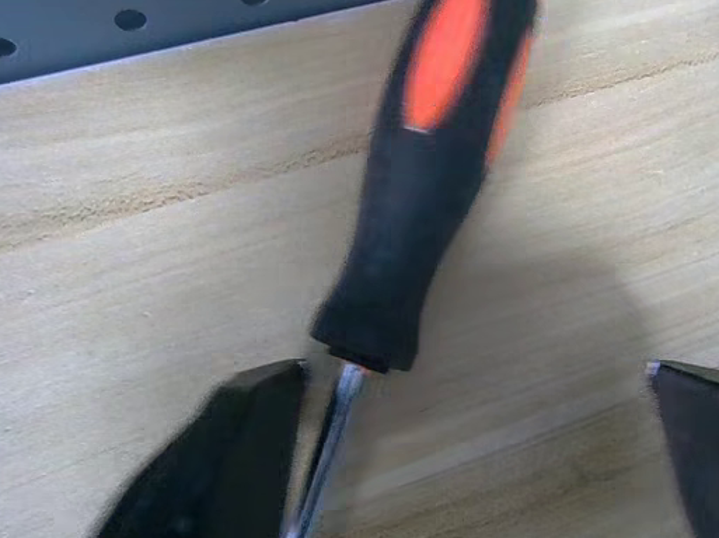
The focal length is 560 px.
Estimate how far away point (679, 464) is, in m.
0.093
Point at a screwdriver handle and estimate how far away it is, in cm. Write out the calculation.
Position in the image: (456, 81)
Edges: (369, 154), (477, 190)
Span in pixels = sqrt((477 - 369)^2 + (190 - 154)^2) = 114 px
Real span ≈ 2.1 cm
Distance from the camera = focal length * real span / span in pixels = 560 * 2.1 / 114 = 10.3 cm
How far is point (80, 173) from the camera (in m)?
0.115
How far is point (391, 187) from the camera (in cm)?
9.7
